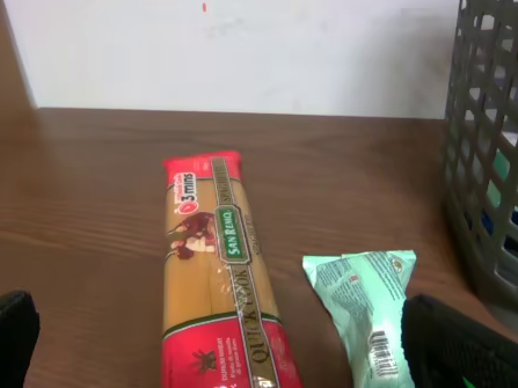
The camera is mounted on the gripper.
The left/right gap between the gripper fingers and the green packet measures 9.8 cm to the right.
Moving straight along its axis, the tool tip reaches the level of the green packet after 13.3 cm.
